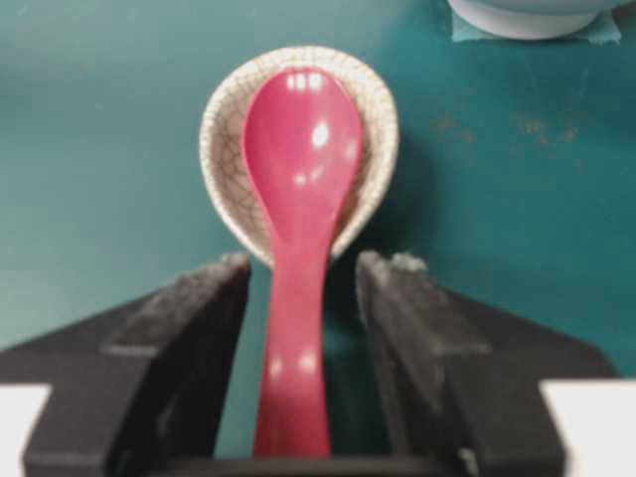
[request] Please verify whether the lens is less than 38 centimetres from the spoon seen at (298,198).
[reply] yes
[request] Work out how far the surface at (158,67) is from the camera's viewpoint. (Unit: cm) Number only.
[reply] 26.0
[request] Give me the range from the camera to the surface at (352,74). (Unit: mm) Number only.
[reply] 210
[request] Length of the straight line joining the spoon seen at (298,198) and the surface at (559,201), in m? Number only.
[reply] 0.084
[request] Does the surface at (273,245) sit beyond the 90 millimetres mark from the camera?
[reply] yes
